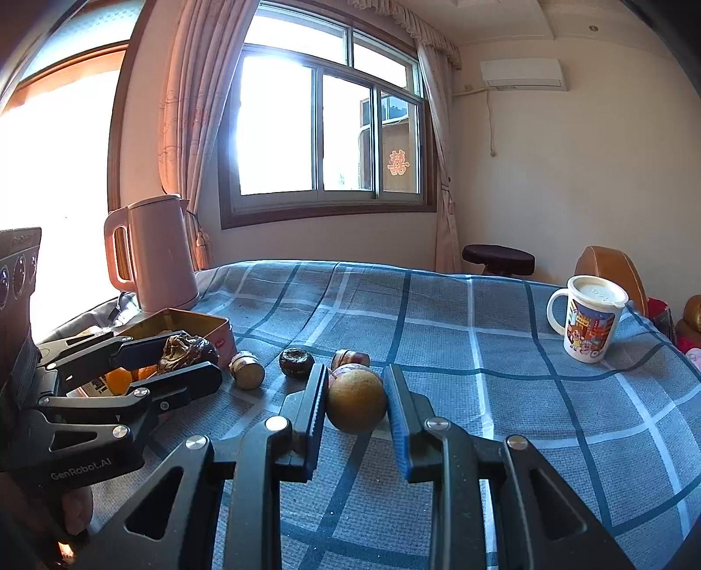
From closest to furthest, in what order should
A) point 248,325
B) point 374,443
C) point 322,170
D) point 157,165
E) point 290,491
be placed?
1. point 290,491
2. point 374,443
3. point 248,325
4. point 157,165
5. point 322,170

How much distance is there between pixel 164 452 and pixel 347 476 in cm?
15.6

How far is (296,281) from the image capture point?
1.546ft

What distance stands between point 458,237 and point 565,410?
250.4 cm

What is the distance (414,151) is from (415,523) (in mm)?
2463

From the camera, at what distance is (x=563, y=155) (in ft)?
4.762

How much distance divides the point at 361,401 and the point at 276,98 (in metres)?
1.643

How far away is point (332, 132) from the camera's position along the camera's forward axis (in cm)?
148.1

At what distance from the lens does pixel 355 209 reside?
65.07 inches

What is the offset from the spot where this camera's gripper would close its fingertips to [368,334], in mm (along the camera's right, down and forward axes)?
(19, 7, 230)

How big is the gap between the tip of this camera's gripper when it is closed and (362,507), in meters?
0.098

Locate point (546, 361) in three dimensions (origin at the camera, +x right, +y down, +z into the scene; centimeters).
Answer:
(24.7, 7.6, 27.5)

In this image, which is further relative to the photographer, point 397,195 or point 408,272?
point 397,195

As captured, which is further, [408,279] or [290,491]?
[408,279]

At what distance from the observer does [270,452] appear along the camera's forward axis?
6.5cm

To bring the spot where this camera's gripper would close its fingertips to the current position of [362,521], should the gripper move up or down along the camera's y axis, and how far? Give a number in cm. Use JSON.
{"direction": "down", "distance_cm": 10.1}

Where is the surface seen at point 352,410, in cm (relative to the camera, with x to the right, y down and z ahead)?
(-0.1, 4.1, 9.7)

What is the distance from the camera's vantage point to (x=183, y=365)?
0.122 metres

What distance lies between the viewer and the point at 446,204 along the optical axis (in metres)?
2.187

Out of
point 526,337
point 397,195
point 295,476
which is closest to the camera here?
point 295,476

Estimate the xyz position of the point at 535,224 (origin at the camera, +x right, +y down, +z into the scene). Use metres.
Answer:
(1.559, -0.667, 1.855)

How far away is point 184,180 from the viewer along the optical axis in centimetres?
85.9

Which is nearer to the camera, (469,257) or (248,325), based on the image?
(248,325)

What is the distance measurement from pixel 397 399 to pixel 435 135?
246.8cm

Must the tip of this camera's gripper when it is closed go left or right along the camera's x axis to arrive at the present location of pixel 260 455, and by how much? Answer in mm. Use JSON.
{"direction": "left", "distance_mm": 27}

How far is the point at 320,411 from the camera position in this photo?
3.58 inches

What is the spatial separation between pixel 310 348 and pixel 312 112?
5.143 feet
